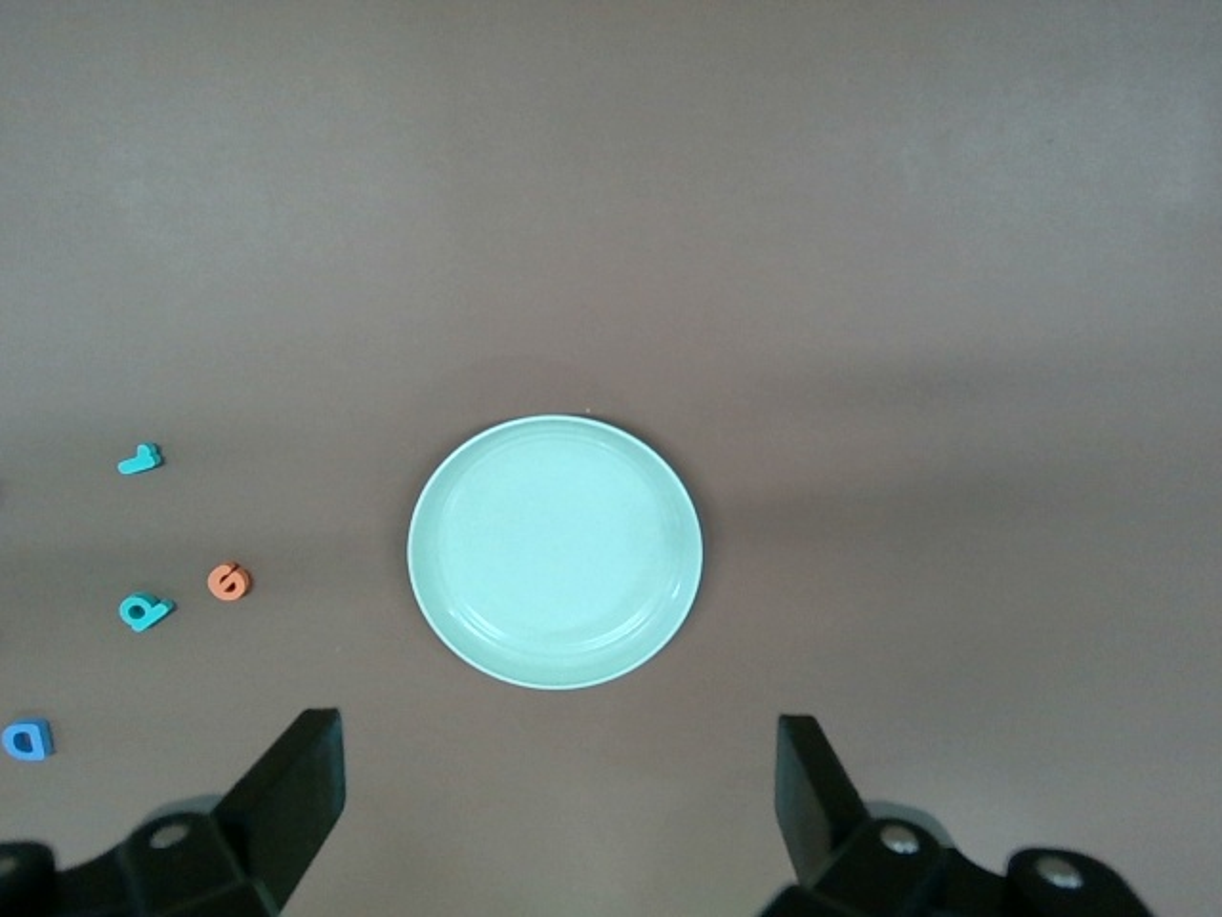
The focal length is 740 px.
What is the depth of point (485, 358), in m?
0.484
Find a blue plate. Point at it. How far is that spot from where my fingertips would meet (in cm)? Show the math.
Where the fingertips would meet: pixel (567, 730), depth ≈ 16.4 cm
Blue plate: pixel (554, 535), depth ≈ 50.7 cm
Ahead = object depth − fingertip depth = 50.7 − 16.4 = 34.3 cm
Right of the fingertips ≈ -3.1 cm
Down from the fingertips ≈ -0.9 cm
Distance = √(ahead² + right² + down²) = √(34.3² + (-3.1)² + (-0.9)²) = 34.5 cm
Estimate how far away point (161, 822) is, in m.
0.107
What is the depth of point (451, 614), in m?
0.510
